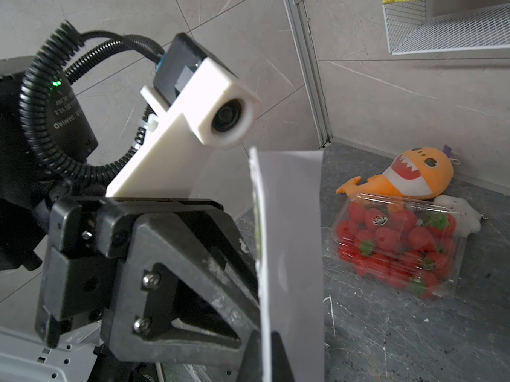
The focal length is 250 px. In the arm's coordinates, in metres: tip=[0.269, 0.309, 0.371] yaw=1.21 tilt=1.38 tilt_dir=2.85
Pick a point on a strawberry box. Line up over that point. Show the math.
Strawberry box: pixel (396, 242)
Going straight down, the gripper lands: below the picture
Gap right in the picture ≈ 0.129 m
Gap up in the picture ≈ 0.256 m
Picture right, in the arm's axes = (cos(yaw), sin(yaw)) = (cos(1.21), sin(1.21)) = (0.353, 0.936)
Picture up, in the arm's axes = (-sin(yaw), cos(yaw)) = (-0.936, 0.353)
Move = gap right × picture right + gap up × picture up = 0.129 × (0.353, 0.936) + 0.256 × (-0.936, 0.353) = (-0.194, 0.211) m
New position = tip + move = (0.269, 0.309) + (-0.194, 0.211) = (0.075, 0.520) m
Distance to move = √((-0.194)² + 0.211²) = 0.287 m
Lined up already (within 0.02 m)? 0.287 ≥ 0.02, so no
